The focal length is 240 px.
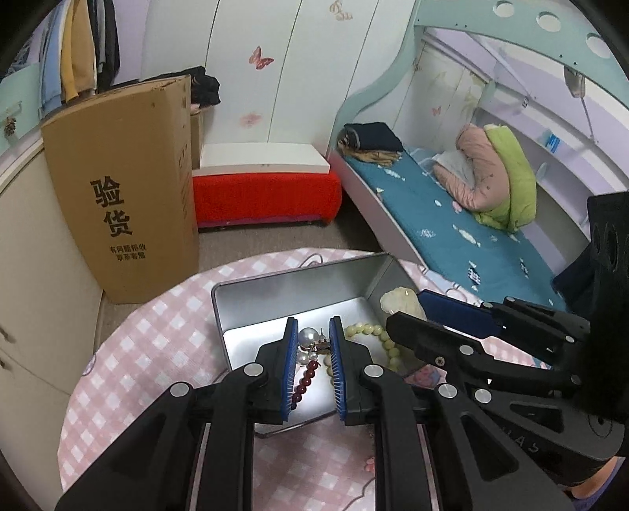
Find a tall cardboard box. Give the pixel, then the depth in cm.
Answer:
(122, 188), 51.4 cm

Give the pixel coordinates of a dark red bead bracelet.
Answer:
(305, 383)

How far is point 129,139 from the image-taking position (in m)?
0.423

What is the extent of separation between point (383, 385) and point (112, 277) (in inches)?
41.86

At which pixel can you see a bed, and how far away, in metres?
[452,224], 1.031 metres

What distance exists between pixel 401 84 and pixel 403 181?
0.704m

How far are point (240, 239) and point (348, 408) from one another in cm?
127.1

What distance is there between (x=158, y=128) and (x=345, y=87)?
3.724 ft

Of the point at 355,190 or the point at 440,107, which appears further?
the point at 440,107

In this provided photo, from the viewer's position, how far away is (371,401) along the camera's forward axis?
6.9 cm

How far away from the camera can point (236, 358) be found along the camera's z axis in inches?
6.99

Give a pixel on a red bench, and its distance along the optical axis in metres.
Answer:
(267, 196), 1.156 metres

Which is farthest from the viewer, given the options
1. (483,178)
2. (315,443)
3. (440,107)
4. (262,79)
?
(440,107)

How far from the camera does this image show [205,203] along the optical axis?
1.048 metres

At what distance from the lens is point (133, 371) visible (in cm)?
14.5

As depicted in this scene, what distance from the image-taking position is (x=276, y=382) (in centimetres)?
7.7

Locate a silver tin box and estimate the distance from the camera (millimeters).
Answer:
(275, 287), 170 millimeters

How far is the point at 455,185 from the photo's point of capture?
48.26 inches

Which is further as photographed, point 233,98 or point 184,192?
point 233,98

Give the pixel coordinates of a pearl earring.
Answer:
(309,337)

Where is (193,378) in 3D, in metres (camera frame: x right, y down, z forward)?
(-0.097, 0.091, 0.159)

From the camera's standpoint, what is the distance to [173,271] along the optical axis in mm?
823

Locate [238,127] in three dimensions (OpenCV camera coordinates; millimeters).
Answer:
(-435, -764, 1169)
